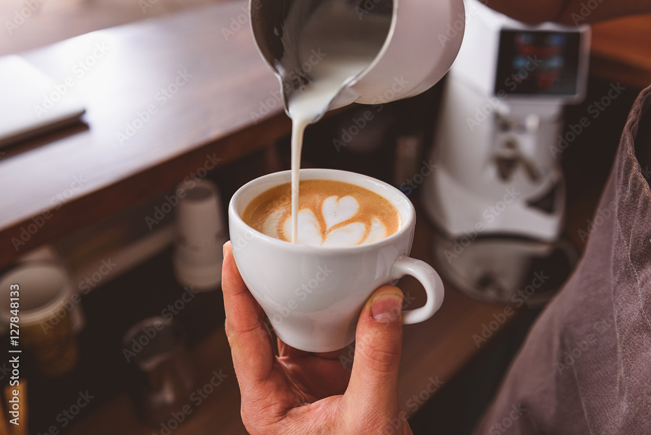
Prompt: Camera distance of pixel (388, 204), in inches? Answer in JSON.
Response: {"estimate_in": 19.9}

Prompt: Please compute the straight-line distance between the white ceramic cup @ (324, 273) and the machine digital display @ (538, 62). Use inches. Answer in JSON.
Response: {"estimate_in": 18.1}

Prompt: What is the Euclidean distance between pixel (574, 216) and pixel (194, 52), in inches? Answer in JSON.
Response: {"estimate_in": 22.2}

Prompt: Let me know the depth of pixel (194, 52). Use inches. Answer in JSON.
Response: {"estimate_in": 30.3}

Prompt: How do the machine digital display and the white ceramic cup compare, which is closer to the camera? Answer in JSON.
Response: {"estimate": "white ceramic cup"}

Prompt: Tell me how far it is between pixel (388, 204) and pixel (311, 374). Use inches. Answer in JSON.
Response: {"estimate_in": 6.2}

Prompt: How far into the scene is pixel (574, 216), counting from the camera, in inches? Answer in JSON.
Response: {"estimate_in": 41.0}

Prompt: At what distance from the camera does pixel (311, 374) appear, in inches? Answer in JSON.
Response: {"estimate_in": 22.9}

